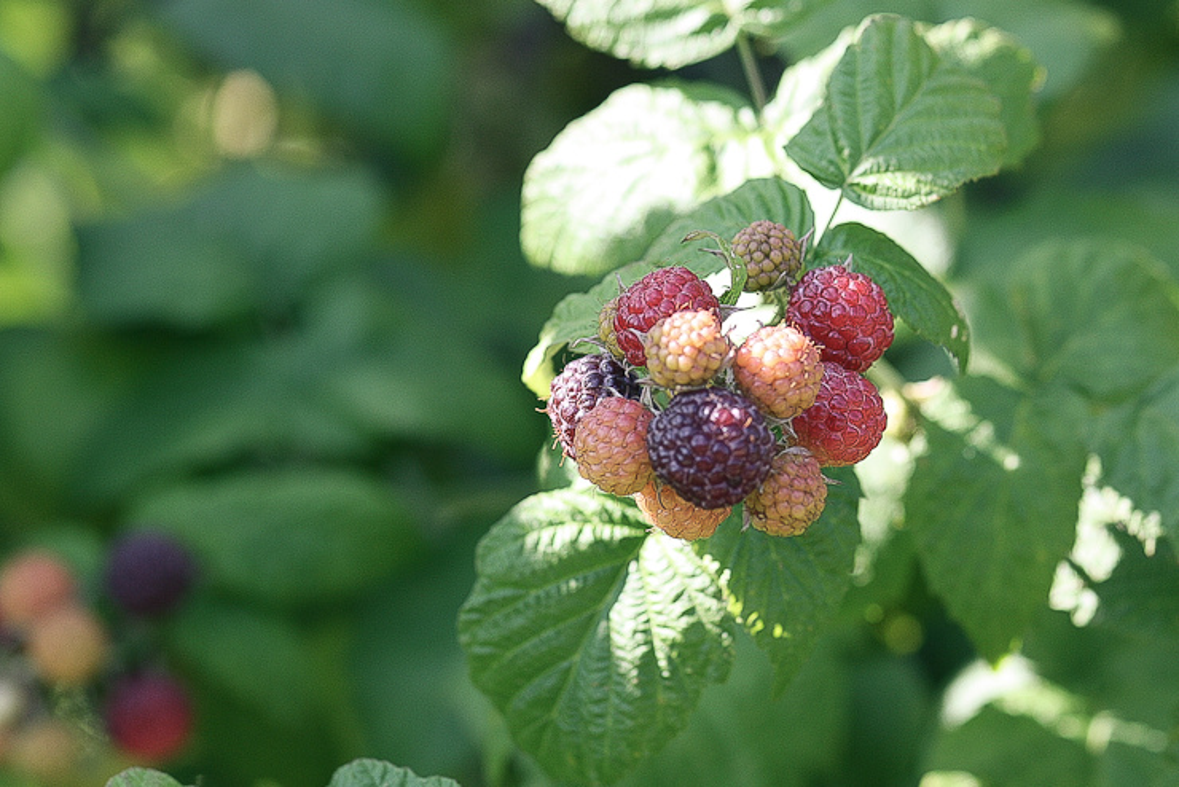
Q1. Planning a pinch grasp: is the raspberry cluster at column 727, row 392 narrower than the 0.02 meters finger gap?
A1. No.

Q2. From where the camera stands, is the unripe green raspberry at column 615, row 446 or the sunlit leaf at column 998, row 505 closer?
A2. unripe green raspberry

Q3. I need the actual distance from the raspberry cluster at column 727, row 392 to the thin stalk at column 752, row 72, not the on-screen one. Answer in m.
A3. 0.070

